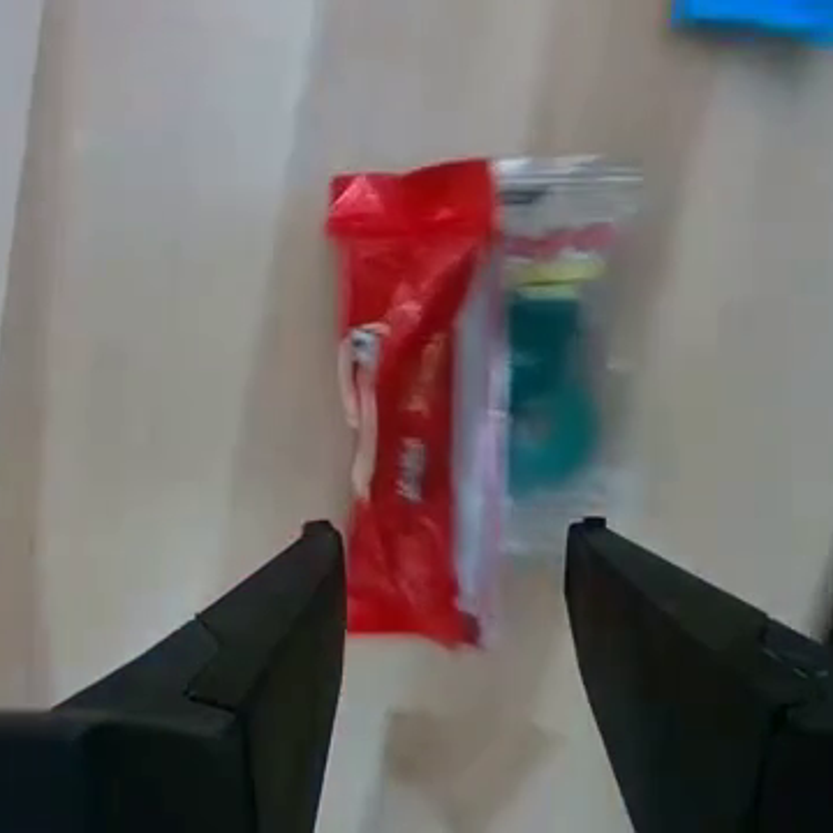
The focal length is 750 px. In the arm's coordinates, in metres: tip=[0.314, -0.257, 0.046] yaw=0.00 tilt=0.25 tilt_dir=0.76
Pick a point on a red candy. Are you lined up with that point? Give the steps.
Red candy: pixel (413, 396)
Going straight down, the gripper lands at: (422, 506)
Offset right in the image ≈ -0.002 m
Offset up in the image ≈ 0.019 m
Image right, in the arm's axes = (cos(yaw), sin(yaw)) = (cos(0.00), sin(0.00)) = (1.000, 0.000)
Image up, in the arm's axes = (-sin(yaw), cos(yaw)) = (0.000, 1.000)
Move = offset right × image right + offset up × image up = -0.002 × (1.000, 0.000) + 0.019 × (0.000, 1.000) = (-0.002, 0.019) m
Goal = tip + move = (0.314, -0.257) + (-0.002, 0.019) = (0.312, -0.238) m
Length of the move = √((-0.002)² + 0.019²) = 0.019 m
Lined up (within 0.02 m)? 0.019 < 0.02, so yes
